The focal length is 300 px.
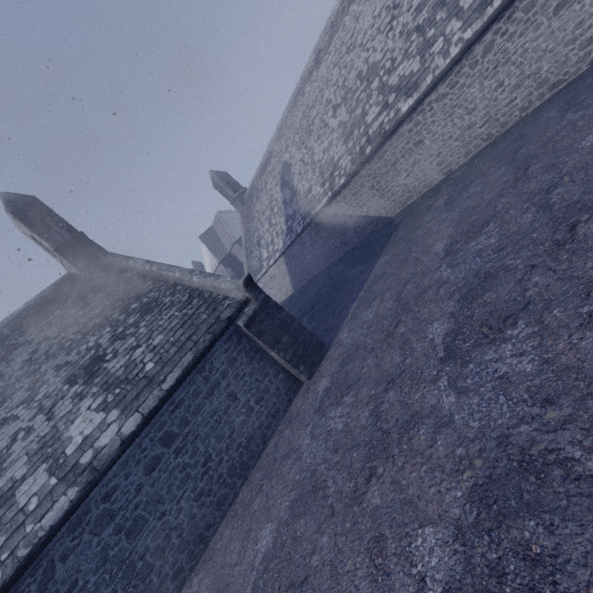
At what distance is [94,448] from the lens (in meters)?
6.38

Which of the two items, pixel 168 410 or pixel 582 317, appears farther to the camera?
pixel 168 410

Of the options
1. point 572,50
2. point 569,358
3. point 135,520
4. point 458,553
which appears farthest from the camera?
point 572,50

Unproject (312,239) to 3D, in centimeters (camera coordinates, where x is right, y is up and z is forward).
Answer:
(102, 359, 1867)

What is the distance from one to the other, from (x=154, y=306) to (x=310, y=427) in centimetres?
614

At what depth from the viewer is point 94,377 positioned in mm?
7848

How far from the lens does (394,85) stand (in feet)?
37.4

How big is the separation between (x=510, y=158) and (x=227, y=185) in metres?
25.2

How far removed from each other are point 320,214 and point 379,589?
52.0ft

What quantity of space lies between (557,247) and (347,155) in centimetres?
1148

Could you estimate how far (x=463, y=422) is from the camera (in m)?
3.61

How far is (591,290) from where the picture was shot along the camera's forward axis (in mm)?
3469

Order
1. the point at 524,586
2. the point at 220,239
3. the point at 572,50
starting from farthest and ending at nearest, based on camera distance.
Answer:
the point at 220,239
the point at 572,50
the point at 524,586

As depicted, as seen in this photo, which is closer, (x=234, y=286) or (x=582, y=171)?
(x=582, y=171)

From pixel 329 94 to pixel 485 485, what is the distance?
17.9 m

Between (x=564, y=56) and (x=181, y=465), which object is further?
(x=564, y=56)

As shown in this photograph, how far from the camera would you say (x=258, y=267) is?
25.6 metres

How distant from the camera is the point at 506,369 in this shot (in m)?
3.64

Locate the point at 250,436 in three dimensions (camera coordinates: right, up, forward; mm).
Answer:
(-1173, -3591, 7586)

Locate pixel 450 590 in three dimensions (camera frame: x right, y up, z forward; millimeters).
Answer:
(1339, -2554, 2574)

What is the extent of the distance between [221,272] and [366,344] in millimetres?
32537

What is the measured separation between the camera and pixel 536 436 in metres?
2.87

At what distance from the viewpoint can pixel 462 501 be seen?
2994 mm
